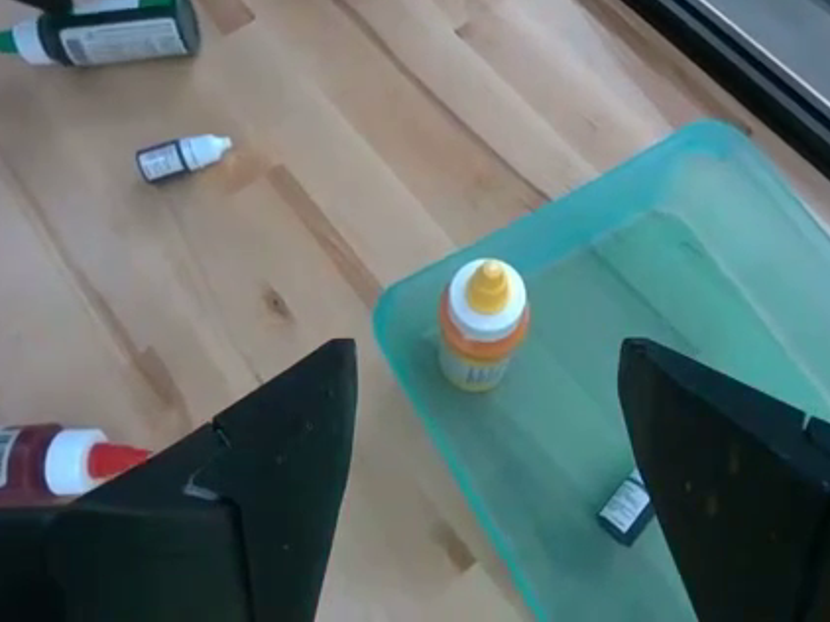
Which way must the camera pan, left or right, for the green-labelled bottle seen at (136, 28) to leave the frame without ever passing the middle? Right
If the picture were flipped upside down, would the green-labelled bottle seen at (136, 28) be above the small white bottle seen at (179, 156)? No
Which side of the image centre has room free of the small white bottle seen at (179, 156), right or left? Right
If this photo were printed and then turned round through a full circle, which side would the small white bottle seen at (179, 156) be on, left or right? Left
